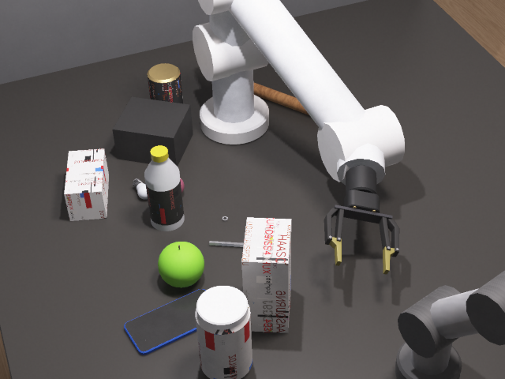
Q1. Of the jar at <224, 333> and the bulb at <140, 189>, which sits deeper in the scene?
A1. The bulb

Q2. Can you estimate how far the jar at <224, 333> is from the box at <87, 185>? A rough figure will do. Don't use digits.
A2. Forty-seven centimetres

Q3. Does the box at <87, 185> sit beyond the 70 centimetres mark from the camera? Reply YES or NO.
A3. YES

